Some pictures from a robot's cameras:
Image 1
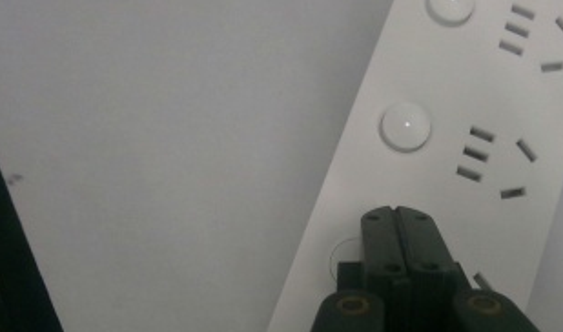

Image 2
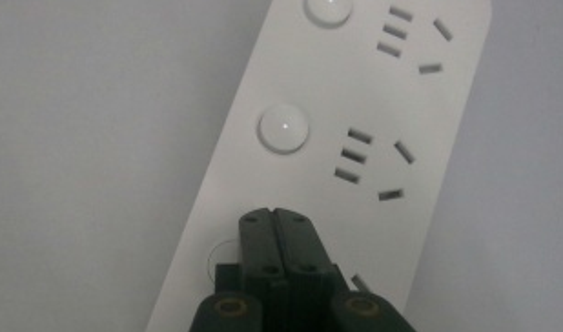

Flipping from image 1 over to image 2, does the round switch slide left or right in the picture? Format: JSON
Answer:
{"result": "left"}
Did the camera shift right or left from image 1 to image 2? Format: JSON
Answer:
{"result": "right"}
